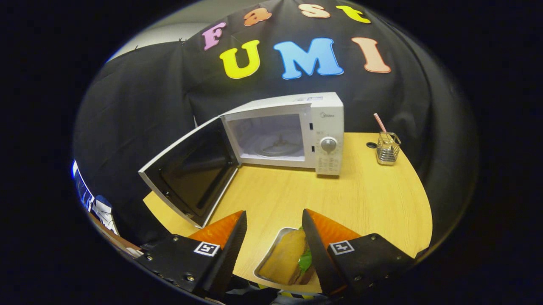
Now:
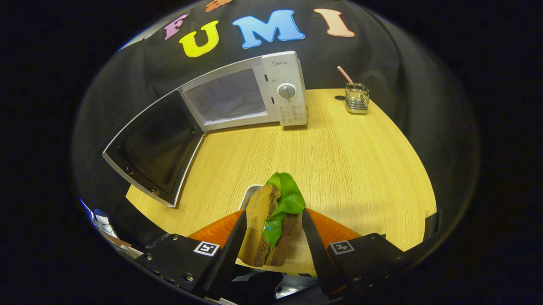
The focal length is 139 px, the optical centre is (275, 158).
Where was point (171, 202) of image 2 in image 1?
[200, 224]
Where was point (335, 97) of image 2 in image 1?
[367, 144]
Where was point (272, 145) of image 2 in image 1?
[305, 190]
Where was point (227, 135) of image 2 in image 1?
[262, 172]
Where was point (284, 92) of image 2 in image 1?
[326, 146]
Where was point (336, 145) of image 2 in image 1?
[362, 197]
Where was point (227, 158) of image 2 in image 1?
[261, 195]
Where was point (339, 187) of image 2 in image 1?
hidden
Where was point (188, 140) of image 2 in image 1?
[225, 170]
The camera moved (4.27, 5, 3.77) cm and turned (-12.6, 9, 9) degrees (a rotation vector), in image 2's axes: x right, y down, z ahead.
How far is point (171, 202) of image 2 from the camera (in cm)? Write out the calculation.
In image 1: (200, 224)
Lens distortion: too large to triangulate
Estimated depth: about 26.3 cm
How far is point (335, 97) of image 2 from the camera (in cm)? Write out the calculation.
In image 1: (367, 144)
Lens distortion: too large to triangulate
Estimated depth: about 49.1 cm
